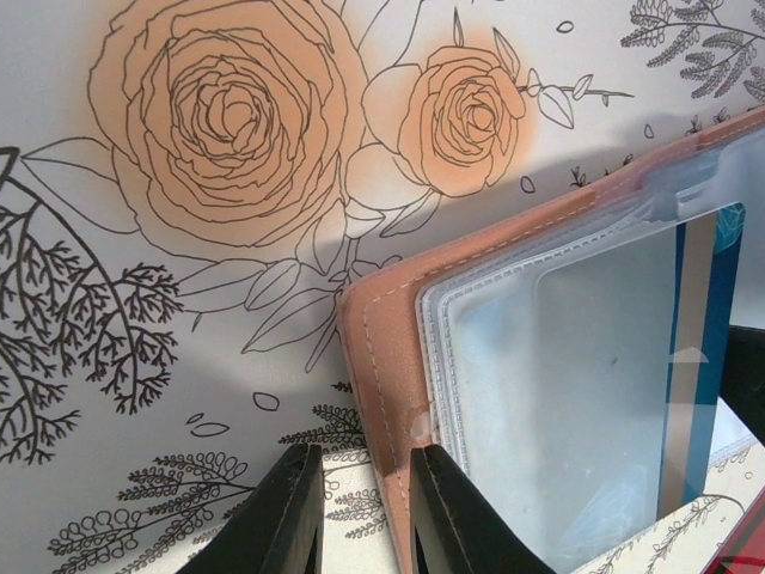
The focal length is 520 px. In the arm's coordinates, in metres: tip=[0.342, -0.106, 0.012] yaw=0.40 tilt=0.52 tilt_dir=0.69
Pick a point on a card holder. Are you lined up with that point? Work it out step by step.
Card holder: pixel (699, 172)
Where the gripper would land: (350, 452)
Offset right in the image ≈ 0.088 m
Offset up in the image ≈ 0.050 m
Image right, in the arm's axes = (cos(yaw), sin(yaw)) = (cos(0.40), sin(0.40)) = (0.921, 0.389)
Image up, in the arm's axes = (-sin(yaw), cos(yaw)) = (-0.389, 0.921)
Move = offset right × image right + offset up × image up = 0.088 × (0.921, 0.389) + 0.050 × (-0.389, 0.921) = (0.062, 0.080) m
Target = tip + move = (0.342, -0.106) + (0.062, 0.080) = (0.404, -0.026) m
Length of the move = √(0.062² + 0.080²) = 0.101 m
Lined up (within 0.02 m)? 0.101 ≥ 0.02, so no
